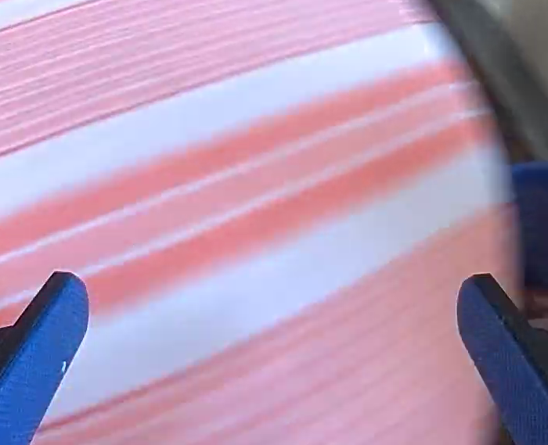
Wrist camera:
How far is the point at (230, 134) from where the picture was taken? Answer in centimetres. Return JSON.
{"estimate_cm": 21.1}

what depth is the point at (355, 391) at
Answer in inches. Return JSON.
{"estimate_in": 6.7}

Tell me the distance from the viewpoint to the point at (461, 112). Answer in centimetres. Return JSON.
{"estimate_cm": 23.8}

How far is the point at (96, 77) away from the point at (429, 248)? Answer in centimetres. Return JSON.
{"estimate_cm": 17.4}

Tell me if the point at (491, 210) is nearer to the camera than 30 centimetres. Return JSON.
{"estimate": true}

